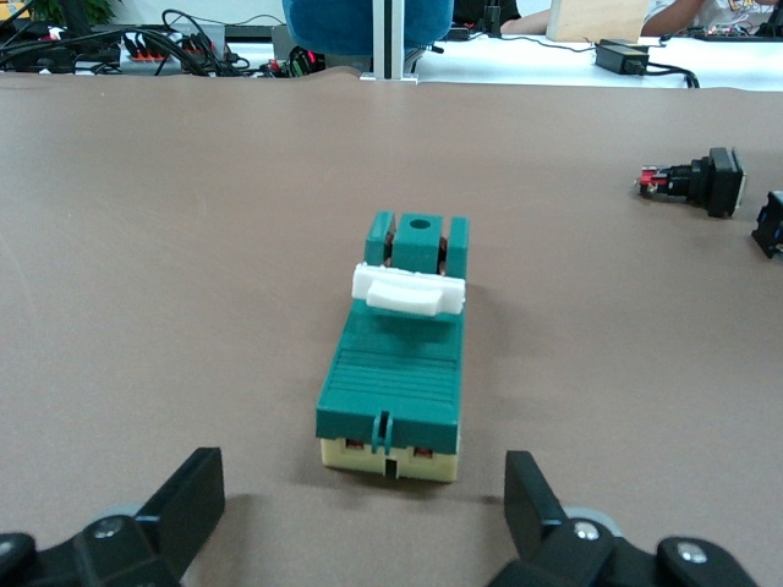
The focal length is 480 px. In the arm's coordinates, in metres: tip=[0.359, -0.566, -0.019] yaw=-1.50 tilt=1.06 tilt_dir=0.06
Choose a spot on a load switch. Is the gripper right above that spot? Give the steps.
Load switch: pixel (398, 361)
Going straight down, the gripper lands at: (365, 477)
Error right in the picture ≈ 0.011 m
Error up in the picture ≈ 0.016 m
Picture right, in the arm's axes = (cos(yaw), sin(yaw)) = (cos(-1.50), sin(-1.50)) = (0.071, -0.997)
Picture up, in the arm's axes = (-sin(yaw), cos(yaw)) = (0.997, 0.071)
Move = error right × picture right + error up × picture up = 0.011 × (0.071, -0.997) + 0.016 × (0.997, 0.071) = (0.017, -0.010) m
Target = tip + move = (0.359, -0.566) + (0.017, -0.010) = (0.376, -0.576) m
Distance to move = √(0.017² + (-0.010)²) = 0.01972 m
Lined up (within 0.02 m)? 0.01972 < 0.02, so yes
